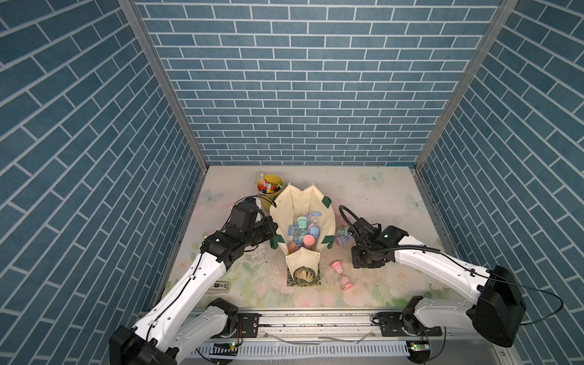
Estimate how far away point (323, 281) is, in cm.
84.8
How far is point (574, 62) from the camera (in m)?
0.548
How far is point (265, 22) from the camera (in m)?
0.755
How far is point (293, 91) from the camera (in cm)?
94.1
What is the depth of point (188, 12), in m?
0.735
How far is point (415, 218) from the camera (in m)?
1.033
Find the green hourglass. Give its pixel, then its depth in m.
(302, 220), 0.928 m
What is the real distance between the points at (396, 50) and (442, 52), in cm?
17.1
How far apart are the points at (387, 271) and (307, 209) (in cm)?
40.5
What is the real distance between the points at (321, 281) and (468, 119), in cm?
86.6
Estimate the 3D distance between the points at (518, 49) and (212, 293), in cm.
129.4
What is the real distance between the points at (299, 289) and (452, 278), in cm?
52.2
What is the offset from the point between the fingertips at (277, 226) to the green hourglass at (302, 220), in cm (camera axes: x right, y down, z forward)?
8.5, 0.2, 14.8
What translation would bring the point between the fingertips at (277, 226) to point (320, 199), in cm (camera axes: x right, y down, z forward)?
15.4, -9.0, 8.1
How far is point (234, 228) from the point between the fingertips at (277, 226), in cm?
22.5
